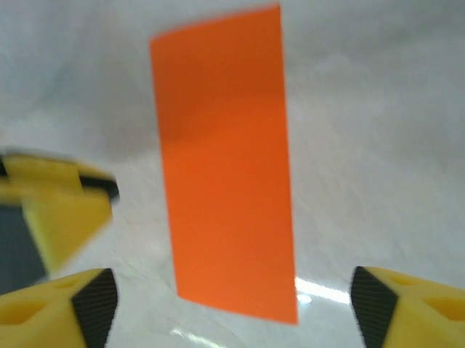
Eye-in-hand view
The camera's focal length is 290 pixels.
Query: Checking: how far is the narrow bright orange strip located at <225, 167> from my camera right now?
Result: Around 18.6cm.
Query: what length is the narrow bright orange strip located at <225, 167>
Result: I'd put the narrow bright orange strip located at <225, 167> at 19.5cm.
